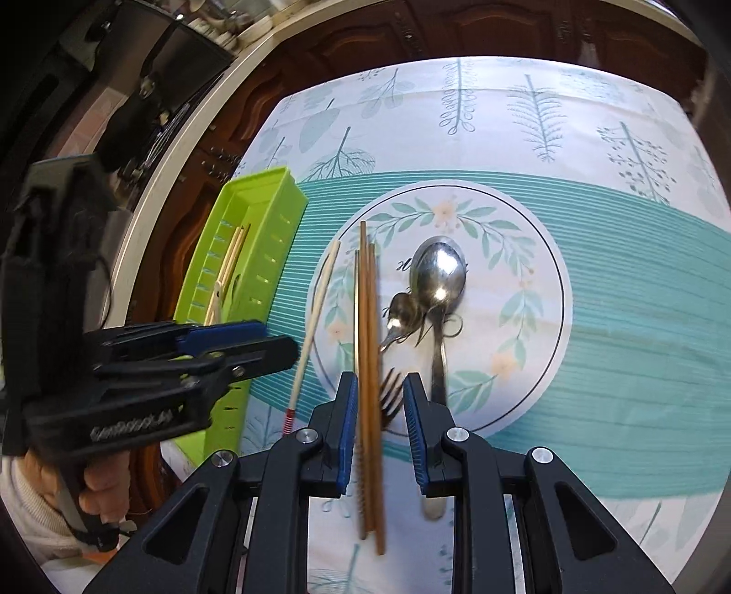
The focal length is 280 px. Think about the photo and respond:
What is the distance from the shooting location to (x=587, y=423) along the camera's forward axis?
0.13 meters

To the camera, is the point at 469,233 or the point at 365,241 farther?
the point at 365,241

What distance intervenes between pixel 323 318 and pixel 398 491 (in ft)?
0.48

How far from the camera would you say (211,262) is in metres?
0.28

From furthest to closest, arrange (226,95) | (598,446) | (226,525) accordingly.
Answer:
(226,95), (598,446), (226,525)

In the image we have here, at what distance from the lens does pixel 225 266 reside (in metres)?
0.29

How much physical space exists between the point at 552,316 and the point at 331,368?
164mm

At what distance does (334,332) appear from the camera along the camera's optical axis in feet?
0.72

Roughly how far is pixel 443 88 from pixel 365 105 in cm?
10.0

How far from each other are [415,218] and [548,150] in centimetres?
13.9

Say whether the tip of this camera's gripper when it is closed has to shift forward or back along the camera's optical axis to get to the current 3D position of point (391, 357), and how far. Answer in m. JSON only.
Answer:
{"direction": "forward", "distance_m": 0.067}

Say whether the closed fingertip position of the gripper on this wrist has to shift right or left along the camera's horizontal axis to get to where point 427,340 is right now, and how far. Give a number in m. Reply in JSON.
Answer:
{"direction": "right", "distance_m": 0.033}

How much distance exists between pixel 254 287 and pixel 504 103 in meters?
0.31

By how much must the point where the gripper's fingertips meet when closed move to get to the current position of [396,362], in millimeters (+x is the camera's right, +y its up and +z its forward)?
(12, 3, 64)

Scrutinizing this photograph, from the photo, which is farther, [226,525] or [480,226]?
[480,226]

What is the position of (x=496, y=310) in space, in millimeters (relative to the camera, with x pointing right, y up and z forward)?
(78, 3, 174)

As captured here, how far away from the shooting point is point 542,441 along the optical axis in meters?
0.14

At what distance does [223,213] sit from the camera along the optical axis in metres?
0.28

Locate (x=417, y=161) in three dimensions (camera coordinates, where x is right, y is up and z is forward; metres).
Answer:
(0.036, 0.139, 0.228)

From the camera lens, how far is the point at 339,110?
0.30 m

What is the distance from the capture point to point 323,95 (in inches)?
13.12

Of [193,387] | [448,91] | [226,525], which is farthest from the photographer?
[448,91]

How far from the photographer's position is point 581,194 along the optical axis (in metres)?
0.16

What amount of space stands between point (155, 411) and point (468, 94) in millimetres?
360

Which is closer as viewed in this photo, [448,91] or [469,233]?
[469,233]

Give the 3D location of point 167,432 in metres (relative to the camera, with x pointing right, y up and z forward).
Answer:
(-0.072, -0.040, 0.071)

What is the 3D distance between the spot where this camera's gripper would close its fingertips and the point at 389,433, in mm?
71
